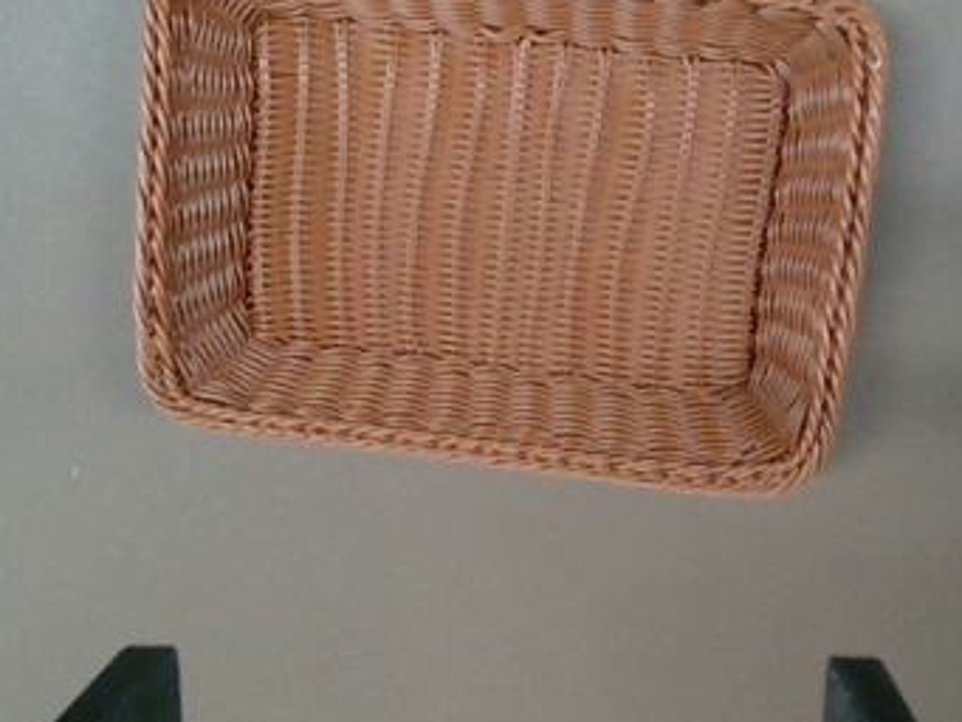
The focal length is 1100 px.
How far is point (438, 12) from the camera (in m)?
0.55
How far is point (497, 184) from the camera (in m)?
0.57
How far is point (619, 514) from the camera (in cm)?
60.8
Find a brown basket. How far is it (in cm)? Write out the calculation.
Location: (492, 204)
Edges: (143, 165), (860, 247)
Apparent size = √((860 - 143)² + (247 - 165)²) = 722 px
Physical size ≈ 34.3 cm
Depth = focal length × physical size / apparent size = 1100 × 34.3 / 722 = 52.3 cm
